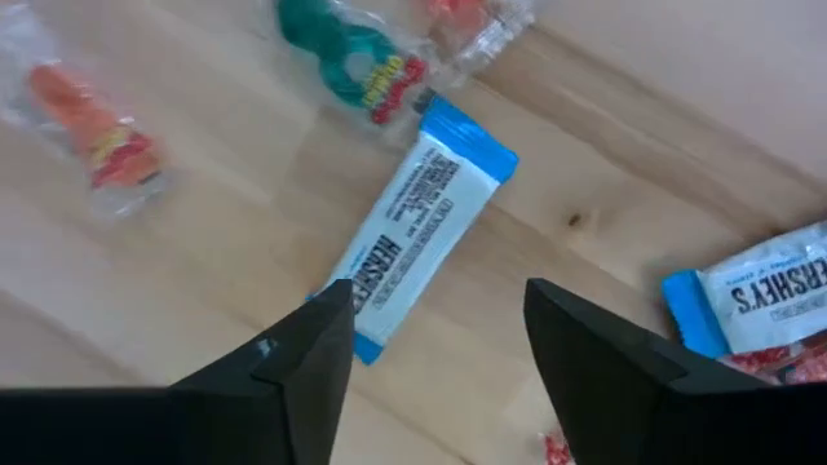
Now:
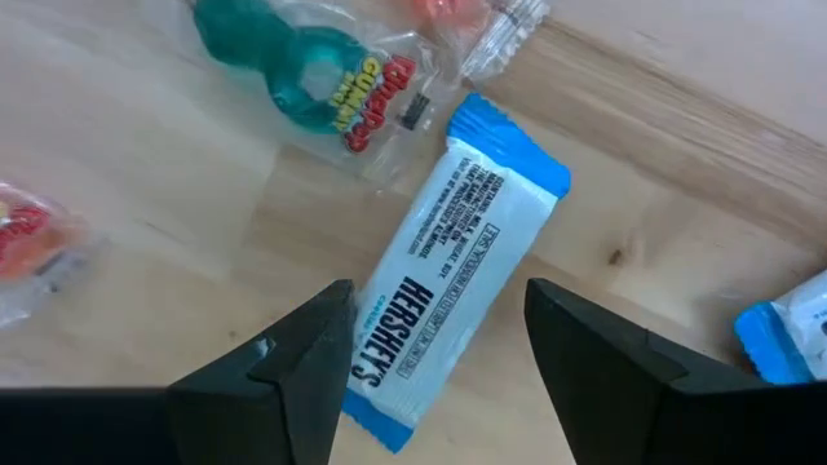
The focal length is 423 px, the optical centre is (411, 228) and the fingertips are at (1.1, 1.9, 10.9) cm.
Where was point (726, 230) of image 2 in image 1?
[669, 208]
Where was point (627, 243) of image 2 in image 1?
[586, 209]
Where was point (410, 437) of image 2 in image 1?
[380, 353]
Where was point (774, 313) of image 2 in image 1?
[696, 278]
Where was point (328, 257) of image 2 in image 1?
[345, 194]
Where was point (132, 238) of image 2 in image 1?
[206, 167]
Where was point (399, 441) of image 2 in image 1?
[372, 355]
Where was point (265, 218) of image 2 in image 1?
[304, 160]
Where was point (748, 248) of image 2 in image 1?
[686, 225]
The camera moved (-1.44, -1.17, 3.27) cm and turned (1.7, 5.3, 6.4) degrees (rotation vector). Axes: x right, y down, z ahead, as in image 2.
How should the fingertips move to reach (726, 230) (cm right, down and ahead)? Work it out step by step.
Match in image 1: (669, 208)
Lens distortion: small
With the camera's turn undone = (669, 208) rotated by (-1.7, -5.3, -6.4) degrees = (615, 196)
Shift in x = 615 − 726 = -111 px
Pixels from centre = 615 − 411 = 204 px
Depth = (focal length × move right − pixels from centre × move ahead) / shift = (423 × (-1.44) − 204 × 3.27) / (-111) = (-609.12 − 667.08) / (-111) = -1276.2 / (-111) = 11.5 cm
Right of the camera = (x − centre x) × depth / focal length = (726 − 411) × 11.5 / 423 = 8.6 cm
Down from the camera = (y − centre y) × depth / focal length = (230 − 228) × 11.5 / 423 = 0.1 cm
Offset = (right, down, depth) − fingertips = (8.6, 0.1, 11.5) − (1.1, 1.9, 10.9) = (7.5, -1.8, 0.6) cm
Would the fingertips close on that exact spot? no
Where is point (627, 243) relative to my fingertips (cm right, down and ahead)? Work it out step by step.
Match in image 1: (586, 209)
Lens distortion: small
With the camera's turn undone = (586, 209) rotated by (-1.7, -5.3, -6.4) degrees = (539, 205)
Shift in x = 539 − 627 = -88 px
Pixels from centre = 539 − 411 = 128 px
Depth = (focal length × move right − pixels from centre × move ahead) / shift = (423 × (-1.44) − 128 × 3.27) / (-88) = (-609.12 − 418.56) / (-88) = -1027.68 / (-88) = 11.7 cm
Right of the camera = (x − centre x) × depth / focal length = (627 − 411) × 11.7 / 423 = 6.0 cm
Down from the camera = (y − centre y) × depth / focal length = (243 − 228) × 11.7 / 423 = 0.4 cm
Offset = (right, down, depth) − fingertips = (6.0, 0.4, 11.7) − (1.1, 1.9, 10.9) = (4.9, -1.5, 0.8) cm
Would the fingertips close on that exact spot? maybe
